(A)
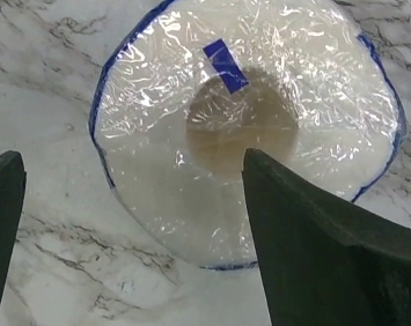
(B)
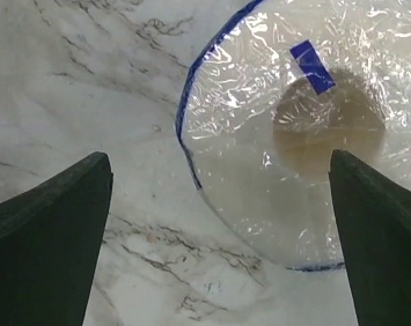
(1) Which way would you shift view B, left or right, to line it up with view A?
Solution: Left
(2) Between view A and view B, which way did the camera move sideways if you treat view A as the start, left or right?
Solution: Left
